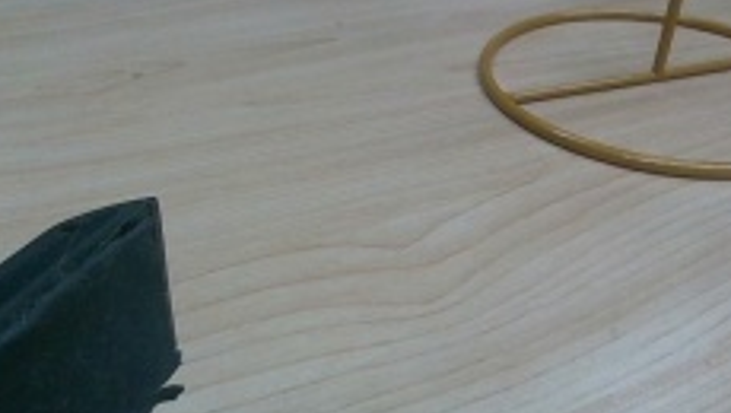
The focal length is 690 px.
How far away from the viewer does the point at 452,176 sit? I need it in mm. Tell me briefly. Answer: From the viewpoint of this photo, the point at 452,176 is 242 millimeters away.
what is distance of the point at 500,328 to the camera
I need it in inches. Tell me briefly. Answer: The point at 500,328 is at a depth of 7.1 inches.
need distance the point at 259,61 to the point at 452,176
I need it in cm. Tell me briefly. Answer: The point at 259,61 and the point at 452,176 sit about 12.8 centimeters from each other.
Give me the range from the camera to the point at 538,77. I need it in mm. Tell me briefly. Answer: In camera coordinates, the point at 538,77 has a depth of 304 millimeters.
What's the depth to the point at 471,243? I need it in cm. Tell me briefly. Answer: The camera sees the point at 471,243 at a depth of 21.2 centimeters.
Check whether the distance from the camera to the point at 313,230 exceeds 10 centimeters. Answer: yes
